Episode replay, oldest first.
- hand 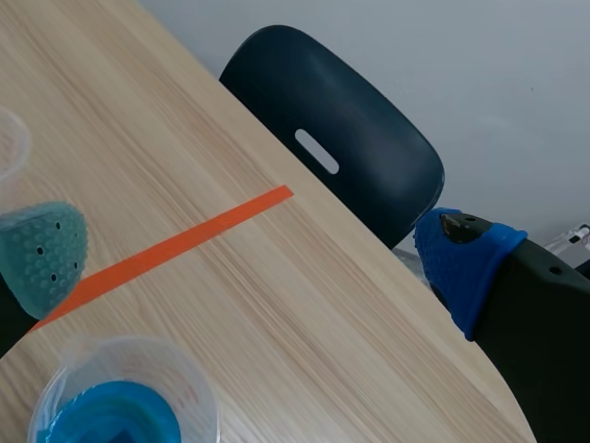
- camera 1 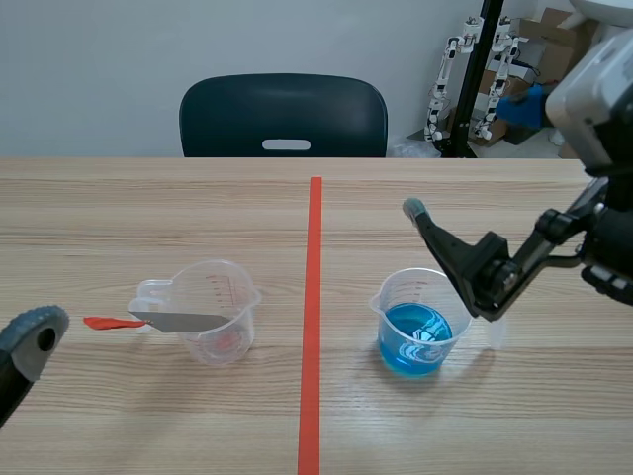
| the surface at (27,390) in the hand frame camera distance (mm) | 263 |
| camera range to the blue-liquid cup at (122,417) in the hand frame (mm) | 260 |
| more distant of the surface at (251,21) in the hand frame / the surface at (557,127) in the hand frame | surface at (557,127) in the hand frame |
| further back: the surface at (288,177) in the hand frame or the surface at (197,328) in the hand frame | surface at (288,177) in the hand frame |
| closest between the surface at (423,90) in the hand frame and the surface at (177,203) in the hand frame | surface at (177,203) in the hand frame |
